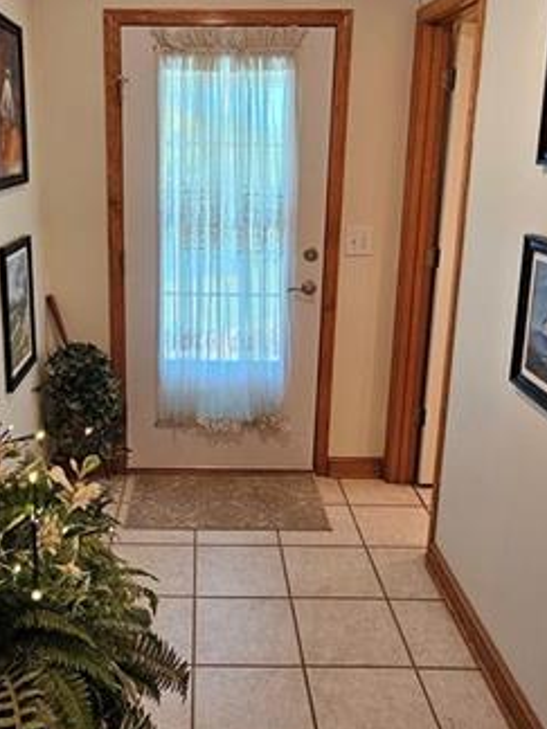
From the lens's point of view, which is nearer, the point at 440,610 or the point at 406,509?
the point at 440,610

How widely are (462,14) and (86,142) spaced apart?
5.14 feet

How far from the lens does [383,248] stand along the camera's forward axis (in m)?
3.15

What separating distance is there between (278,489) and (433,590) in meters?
0.87

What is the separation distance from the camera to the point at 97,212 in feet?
9.71

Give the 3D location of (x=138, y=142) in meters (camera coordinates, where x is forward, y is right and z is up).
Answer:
(2.85, -0.58, 0.94)

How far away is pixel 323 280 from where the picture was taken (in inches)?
124

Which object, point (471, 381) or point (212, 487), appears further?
point (212, 487)

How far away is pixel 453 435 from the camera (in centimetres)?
250

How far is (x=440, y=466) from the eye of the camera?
2648mm

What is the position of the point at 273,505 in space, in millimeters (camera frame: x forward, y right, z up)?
(3118, -23, -598)

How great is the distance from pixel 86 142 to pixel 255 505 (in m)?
1.72

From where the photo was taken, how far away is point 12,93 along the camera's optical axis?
7.72 ft

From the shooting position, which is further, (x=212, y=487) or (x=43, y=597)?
(x=212, y=487)

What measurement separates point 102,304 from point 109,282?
0.11m

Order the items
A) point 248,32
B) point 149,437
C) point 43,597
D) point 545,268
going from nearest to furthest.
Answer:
point 43,597 < point 545,268 < point 248,32 < point 149,437

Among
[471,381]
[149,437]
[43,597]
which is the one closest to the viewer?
[43,597]

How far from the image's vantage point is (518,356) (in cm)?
199

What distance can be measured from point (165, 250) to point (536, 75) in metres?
1.63

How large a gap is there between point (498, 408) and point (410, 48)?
1.62 m

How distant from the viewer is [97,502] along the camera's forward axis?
127cm

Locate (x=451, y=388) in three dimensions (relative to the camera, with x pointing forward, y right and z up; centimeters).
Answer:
(251, 59, -7)

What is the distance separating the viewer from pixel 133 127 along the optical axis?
283cm
